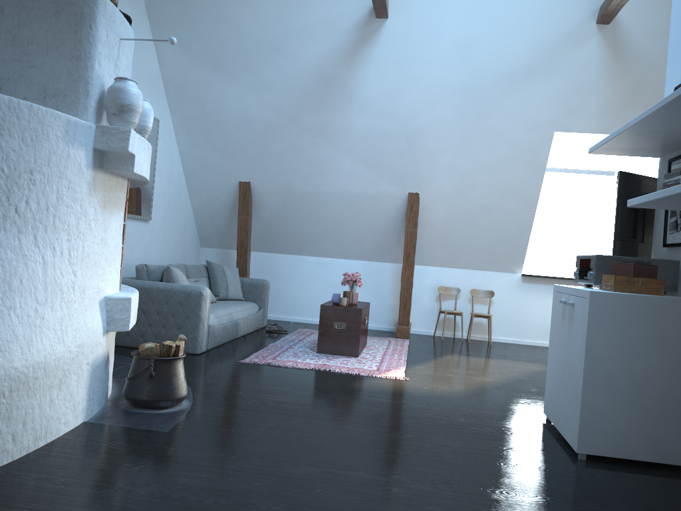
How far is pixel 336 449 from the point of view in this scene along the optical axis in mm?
3043

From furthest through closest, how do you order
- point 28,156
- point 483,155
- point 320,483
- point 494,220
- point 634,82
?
point 494,220, point 483,155, point 634,82, point 28,156, point 320,483

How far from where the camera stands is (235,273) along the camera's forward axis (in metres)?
7.37

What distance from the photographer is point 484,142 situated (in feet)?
22.5

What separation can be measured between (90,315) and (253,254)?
17.5ft

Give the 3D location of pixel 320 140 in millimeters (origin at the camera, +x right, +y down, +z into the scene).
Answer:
(-247, -1405, 7180)

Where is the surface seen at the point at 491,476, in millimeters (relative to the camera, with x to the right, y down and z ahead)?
(726, 1061, 2831)

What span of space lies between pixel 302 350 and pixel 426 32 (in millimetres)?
3541

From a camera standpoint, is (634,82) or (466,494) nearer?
(466,494)

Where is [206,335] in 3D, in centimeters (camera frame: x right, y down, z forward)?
(-124, 74, 546)

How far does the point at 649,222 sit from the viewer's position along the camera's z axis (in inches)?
159

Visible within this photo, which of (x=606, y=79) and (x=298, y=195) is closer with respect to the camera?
(x=606, y=79)

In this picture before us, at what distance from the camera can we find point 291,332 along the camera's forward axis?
24.0ft

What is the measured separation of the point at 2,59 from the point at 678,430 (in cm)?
414

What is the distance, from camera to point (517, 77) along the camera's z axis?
6.31 m

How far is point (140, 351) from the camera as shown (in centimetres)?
354

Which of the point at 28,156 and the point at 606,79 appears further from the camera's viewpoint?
the point at 606,79

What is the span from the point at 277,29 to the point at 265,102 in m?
0.89

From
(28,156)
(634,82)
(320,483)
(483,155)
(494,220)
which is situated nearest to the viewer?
(320,483)

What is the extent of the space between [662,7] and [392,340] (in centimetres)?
450

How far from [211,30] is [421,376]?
435cm

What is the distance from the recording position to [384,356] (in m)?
6.06

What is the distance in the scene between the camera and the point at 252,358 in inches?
209
